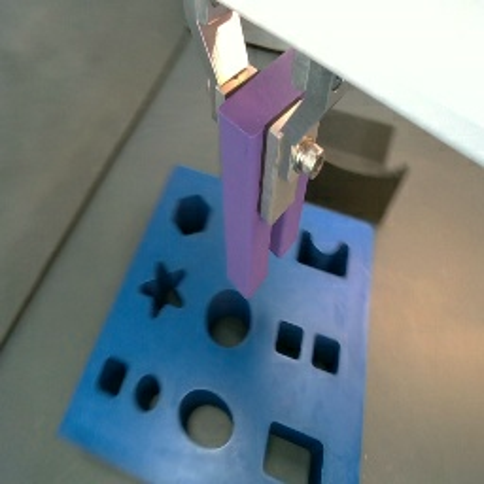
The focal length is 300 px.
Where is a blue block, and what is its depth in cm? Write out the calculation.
Pixel: (297, 371)
Edge pixels: (111, 308), (363, 383)
Apparent size = √((363 − 111)² + (383 − 308)²) = 263 px
Actual size ≈ 22.8 cm
Depth = focal length × actual size / apparent size = 300 × 22.8 / 263 = 26.0 cm
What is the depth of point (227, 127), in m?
0.125
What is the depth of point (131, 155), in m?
0.428
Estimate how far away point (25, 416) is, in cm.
28.3
